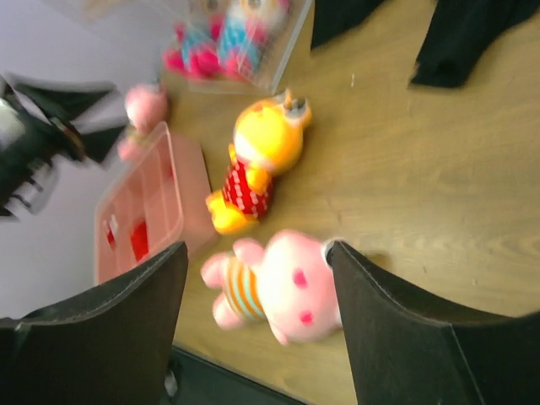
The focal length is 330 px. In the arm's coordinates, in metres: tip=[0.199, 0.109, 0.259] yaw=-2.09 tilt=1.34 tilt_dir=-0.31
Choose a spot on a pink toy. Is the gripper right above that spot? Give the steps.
Pink toy: at (280, 284)
Spot straight below the gripper: (440, 293)
Offset right in the image ~ -0.125 m
Offset up in the image ~ 0.014 m
Image right, in the arm's axes = (cos(yaw), sin(yaw)) = (cos(-2.09), sin(-2.09)) = (-0.496, -0.868)
Image up, in the arm's axes = (-sin(yaw), cos(yaw)) = (0.868, -0.496)
Move = offset right * image right + offset up * image up = -0.125 * (-0.496, -0.868) + 0.014 * (0.868, -0.496) = (0.074, 0.102) m
Target = tip + move = (0.199, 0.109) + (0.074, 0.102) = (0.273, 0.211) m
Length of the move = sqrt(0.074**2 + 0.102**2) = 0.126 m
Lined up (within 0.02 m)? 0.126 >= 0.02, so no
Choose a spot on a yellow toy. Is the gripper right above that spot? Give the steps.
Yellow toy: at (265, 148)
Spot straight below the gripper: (440, 293)
Offset right in the image ~ -0.148 m
Offset up in the image ~ 0.186 m
Image right, in the arm's axes = (cos(yaw), sin(yaw)) = (cos(-2.09), sin(-2.09)) = (-0.496, -0.868)
Image up, in the arm's axes = (-sin(yaw), cos(yaw)) = (0.868, -0.496)
Move = offset right * image right + offset up * image up = -0.148 * (-0.496, -0.868) + 0.186 * (0.868, -0.496) = (0.235, 0.036) m
Target = tip + move = (0.199, 0.109) + (0.235, 0.036) = (0.434, 0.145) m
Length of the move = sqrt(0.235**2 + 0.036**2) = 0.238 m
Lined up (within 0.02 m)? 0.238 >= 0.02, so no
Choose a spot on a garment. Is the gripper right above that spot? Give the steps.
Garment: at (251, 202)
Spot straight below the gripper: (440, 293)
Offset right in the image ~ -0.200 m
Offset up in the image ~ 0.134 m
Image right, in the arm's axes = (cos(yaw), sin(yaw)) = (cos(-2.09), sin(-2.09)) = (-0.496, -0.868)
Image up, in the arm's axes = (-sin(yaw), cos(yaw)) = (0.868, -0.496)
Move = offset right * image right + offset up * image up = -0.200 * (-0.496, -0.868) + 0.134 * (0.868, -0.496) = (0.216, 0.107) m
Target = tip + move = (0.199, 0.109) + (0.216, 0.107) = (0.415, 0.216) m
Length of the move = sqrt(0.216**2 + 0.107**2) = 0.241 m
Lined up (within 0.02 m)? 0.241 >= 0.02, so no
